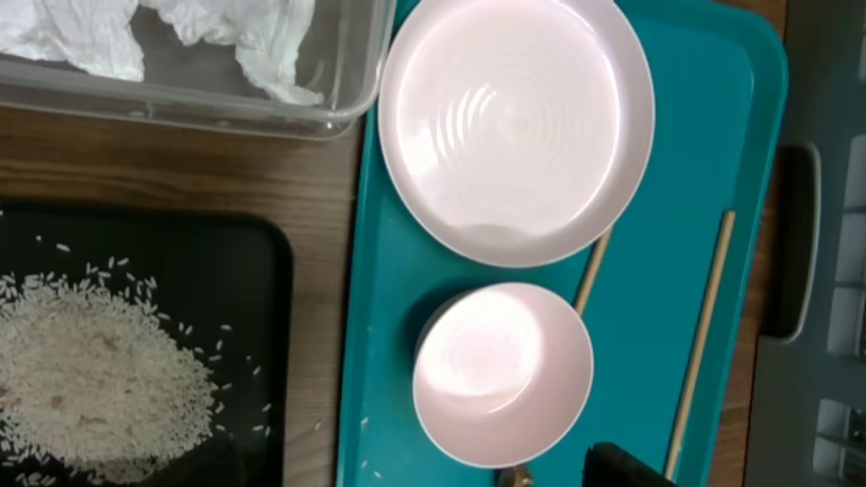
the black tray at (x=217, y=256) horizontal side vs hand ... Left.
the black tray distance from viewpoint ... 30.6 cm.
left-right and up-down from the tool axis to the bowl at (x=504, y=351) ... Right 6.3 cm, down 12.8 cm.
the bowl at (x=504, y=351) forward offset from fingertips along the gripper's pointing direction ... 22.8 cm.
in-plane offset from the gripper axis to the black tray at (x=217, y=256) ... Left 11.9 cm, down 4.9 cm.
